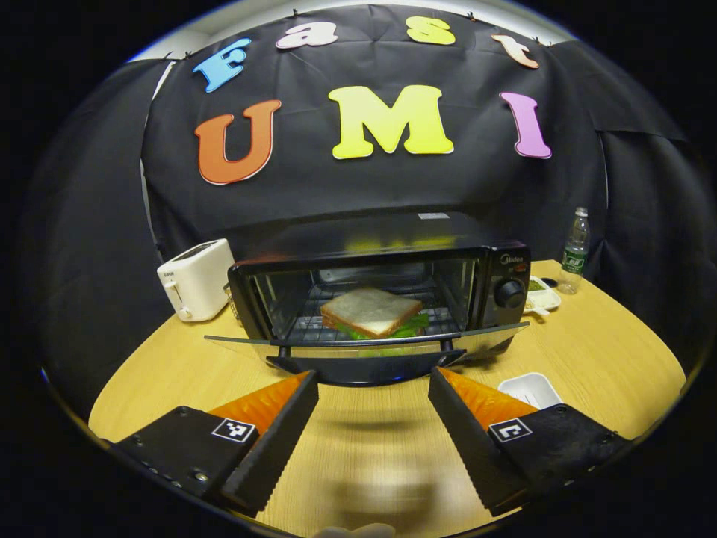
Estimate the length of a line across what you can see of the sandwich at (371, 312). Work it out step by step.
True size ≈ 13.0 cm
Endpoints: (322, 315), (420, 310)
Size in pixels = √((420 - 322)² + (315 - 310)²) = 98 px
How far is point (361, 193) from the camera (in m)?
0.563
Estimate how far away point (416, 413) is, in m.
0.228
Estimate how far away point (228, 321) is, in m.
0.413
